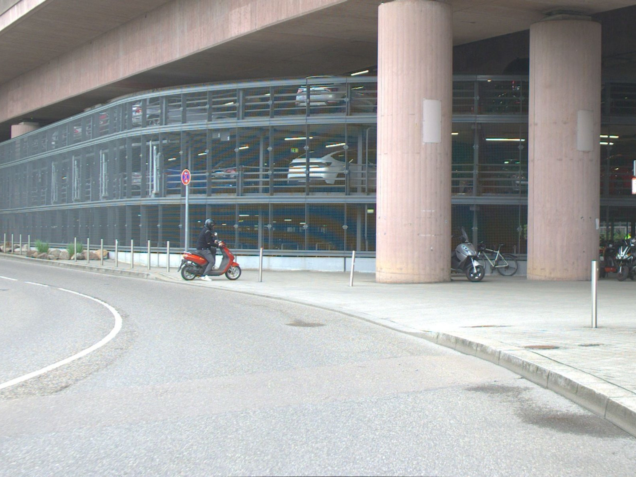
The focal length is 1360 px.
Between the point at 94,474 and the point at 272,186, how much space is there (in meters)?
39.9

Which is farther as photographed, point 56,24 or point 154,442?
point 56,24

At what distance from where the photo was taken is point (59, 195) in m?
66.5

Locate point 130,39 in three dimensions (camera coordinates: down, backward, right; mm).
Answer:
(-8556, -59043, -8121)

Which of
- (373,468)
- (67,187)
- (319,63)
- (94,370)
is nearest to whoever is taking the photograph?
(373,468)

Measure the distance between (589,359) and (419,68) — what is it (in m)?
22.2

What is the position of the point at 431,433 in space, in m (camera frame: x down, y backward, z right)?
(1.44, -10.14, 0.84)

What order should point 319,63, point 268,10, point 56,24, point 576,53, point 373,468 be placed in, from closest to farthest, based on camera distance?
point 373,468, point 576,53, point 268,10, point 319,63, point 56,24

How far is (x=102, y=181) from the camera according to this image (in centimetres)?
6340

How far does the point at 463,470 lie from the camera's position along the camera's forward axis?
854cm

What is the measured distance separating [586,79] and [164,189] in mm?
18540

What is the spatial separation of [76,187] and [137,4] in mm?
12510

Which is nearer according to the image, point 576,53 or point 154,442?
point 154,442

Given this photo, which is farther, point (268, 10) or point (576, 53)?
point (268, 10)

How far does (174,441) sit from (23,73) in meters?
70.9

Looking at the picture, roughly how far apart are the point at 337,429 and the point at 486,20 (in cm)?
3153

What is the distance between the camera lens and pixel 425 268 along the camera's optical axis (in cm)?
3544

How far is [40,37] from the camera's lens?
6378 cm

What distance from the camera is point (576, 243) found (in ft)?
123

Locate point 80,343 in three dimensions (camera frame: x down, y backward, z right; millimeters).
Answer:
(1383, -18054, -3146)

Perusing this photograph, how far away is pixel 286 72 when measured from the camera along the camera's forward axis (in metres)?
54.2

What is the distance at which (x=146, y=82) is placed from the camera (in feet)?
193

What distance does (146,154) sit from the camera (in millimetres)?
51554
